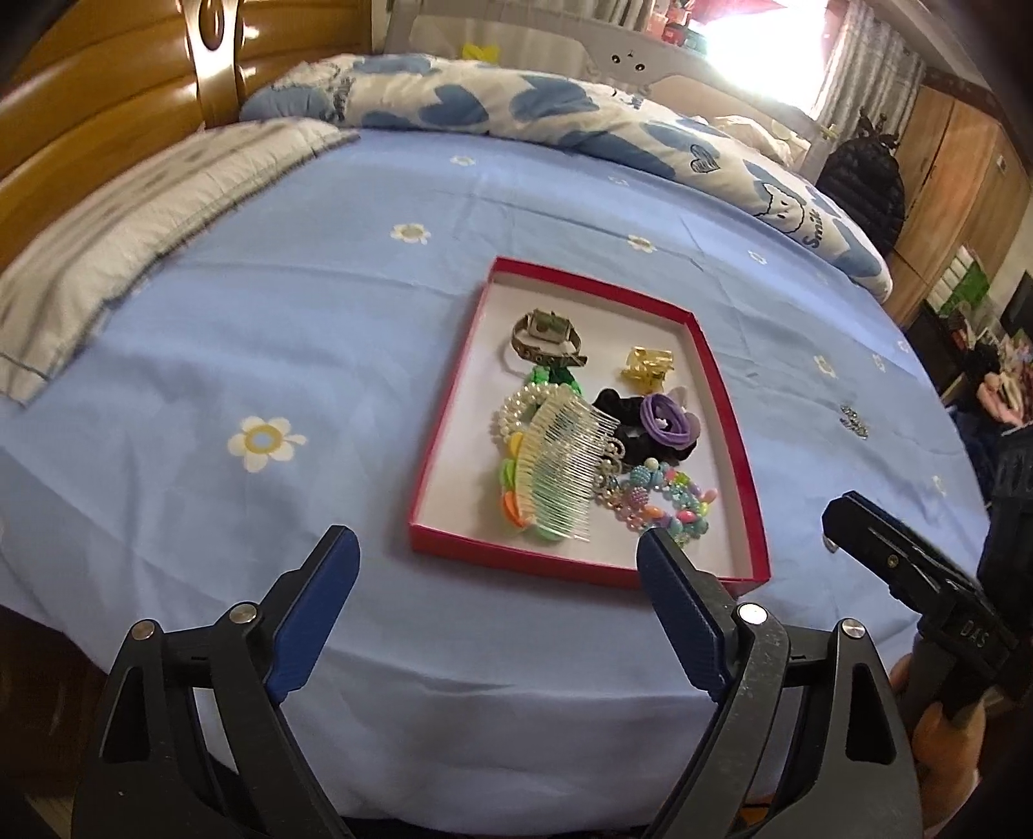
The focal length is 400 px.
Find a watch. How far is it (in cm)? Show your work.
Location: (543, 327)
Endpoints: (512, 332), (580, 345)
Size in the image = √((580 − 512)² + (345 − 332)²) = 69 px
Actual size ≈ 5.7 cm
Distance from the camera = focal length × actual size ÷ size in the image = 400 × 5.7 ÷ 69 = 33.0 cm
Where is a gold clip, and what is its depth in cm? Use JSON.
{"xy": [647, 368], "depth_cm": 30.2}
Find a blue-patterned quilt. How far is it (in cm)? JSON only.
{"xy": [374, 91], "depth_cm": 60.9}
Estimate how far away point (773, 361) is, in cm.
39.5
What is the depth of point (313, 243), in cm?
36.5
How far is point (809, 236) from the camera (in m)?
0.748
